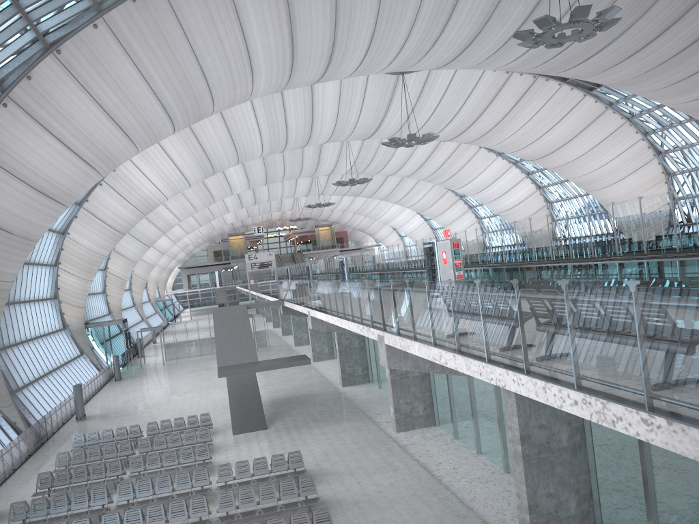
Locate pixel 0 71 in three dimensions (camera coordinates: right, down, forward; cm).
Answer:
(-1185, -645, 2054)

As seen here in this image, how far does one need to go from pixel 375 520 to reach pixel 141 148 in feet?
70.2

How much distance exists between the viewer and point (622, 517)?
12.4 meters

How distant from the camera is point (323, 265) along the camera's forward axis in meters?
53.9

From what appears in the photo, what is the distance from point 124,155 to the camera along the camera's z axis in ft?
93.4

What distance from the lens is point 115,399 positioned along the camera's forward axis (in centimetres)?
3622

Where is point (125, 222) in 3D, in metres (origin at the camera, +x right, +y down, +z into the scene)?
(-16.40, -2.87, 44.28)

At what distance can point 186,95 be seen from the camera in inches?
1053

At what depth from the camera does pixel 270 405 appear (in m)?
29.6

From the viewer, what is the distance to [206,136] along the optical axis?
41.9 m

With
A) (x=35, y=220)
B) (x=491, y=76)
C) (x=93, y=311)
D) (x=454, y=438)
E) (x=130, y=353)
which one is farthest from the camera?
(x=93, y=311)

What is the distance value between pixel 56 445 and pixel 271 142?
88.6 feet

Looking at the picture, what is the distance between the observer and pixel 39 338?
1450 inches

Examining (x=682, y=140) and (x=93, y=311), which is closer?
(x=682, y=140)

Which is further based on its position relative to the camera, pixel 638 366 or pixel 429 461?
pixel 429 461

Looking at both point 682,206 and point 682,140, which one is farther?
point 682,140

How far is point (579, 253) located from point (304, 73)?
18.7 metres

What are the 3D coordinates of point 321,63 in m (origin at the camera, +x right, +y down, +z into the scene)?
(-1.38, -9.66, 29.49)

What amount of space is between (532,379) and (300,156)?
5732 centimetres

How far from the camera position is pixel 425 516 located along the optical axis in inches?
591

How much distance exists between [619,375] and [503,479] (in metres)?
13.1

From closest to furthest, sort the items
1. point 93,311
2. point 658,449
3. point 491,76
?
point 658,449, point 491,76, point 93,311

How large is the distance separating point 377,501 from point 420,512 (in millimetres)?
1411
